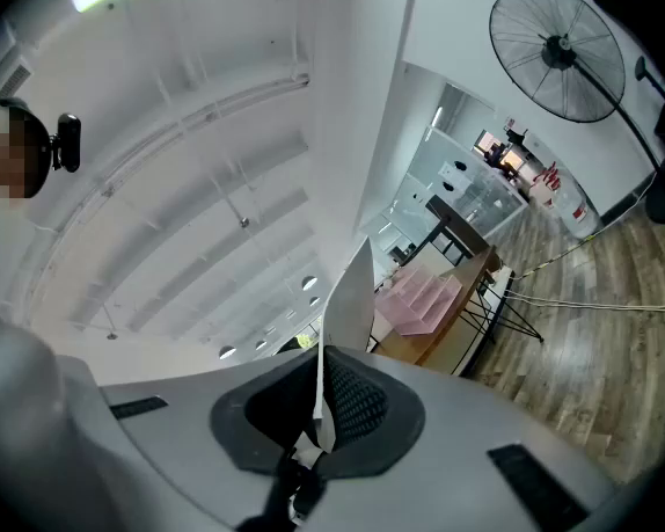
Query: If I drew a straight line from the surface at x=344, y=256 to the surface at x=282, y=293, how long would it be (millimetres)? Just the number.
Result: 2965
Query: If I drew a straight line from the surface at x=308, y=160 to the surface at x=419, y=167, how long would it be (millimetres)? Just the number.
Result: 2517
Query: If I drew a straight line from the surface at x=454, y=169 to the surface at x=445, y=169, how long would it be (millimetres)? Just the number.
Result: 202
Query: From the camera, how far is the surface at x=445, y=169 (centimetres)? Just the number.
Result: 304.0
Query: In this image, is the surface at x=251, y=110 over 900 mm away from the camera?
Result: yep
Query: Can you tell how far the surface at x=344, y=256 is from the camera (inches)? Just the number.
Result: 195.2
